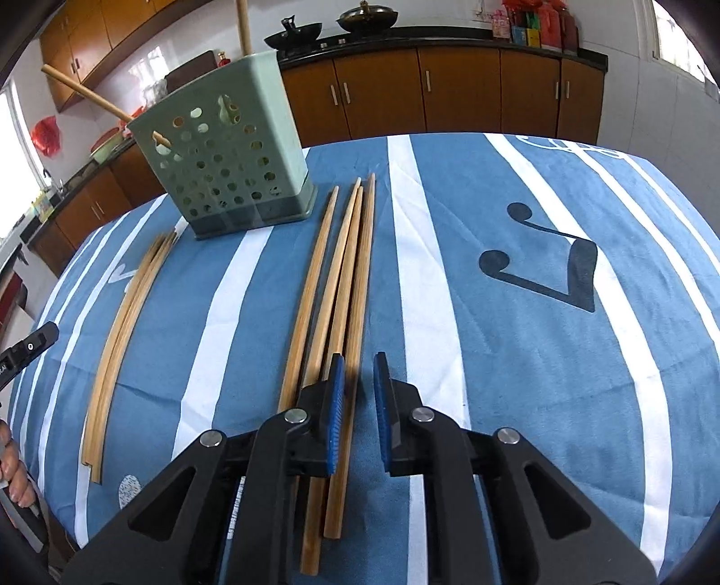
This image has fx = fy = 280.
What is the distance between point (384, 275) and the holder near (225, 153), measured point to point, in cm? Around 15.3 cm.
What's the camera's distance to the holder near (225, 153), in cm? Around 17.6 cm.
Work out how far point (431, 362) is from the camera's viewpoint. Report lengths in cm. Around 13.0 cm.
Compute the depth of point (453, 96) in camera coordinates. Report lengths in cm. Around 103.2 cm.
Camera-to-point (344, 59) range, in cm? Around 90.6 cm.
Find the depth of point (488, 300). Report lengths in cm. Around 14.6 cm.
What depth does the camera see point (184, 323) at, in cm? Around 17.7 cm.
